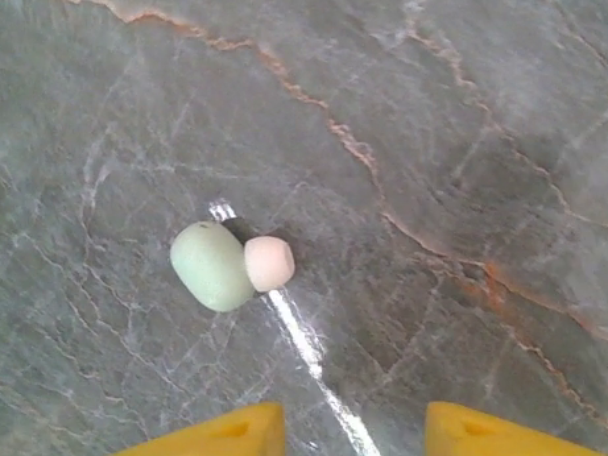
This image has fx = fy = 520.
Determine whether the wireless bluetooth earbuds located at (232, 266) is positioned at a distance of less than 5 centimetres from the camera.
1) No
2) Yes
1)
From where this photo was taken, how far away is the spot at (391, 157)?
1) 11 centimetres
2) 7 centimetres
1)
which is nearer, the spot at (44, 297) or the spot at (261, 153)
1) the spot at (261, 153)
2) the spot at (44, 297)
1)
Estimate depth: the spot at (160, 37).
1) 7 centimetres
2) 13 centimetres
2)
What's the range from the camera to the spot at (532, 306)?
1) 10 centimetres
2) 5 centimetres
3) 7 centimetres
1)
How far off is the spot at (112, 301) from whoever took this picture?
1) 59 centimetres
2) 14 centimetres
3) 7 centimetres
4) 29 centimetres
2)
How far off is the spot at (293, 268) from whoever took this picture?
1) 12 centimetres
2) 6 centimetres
1)
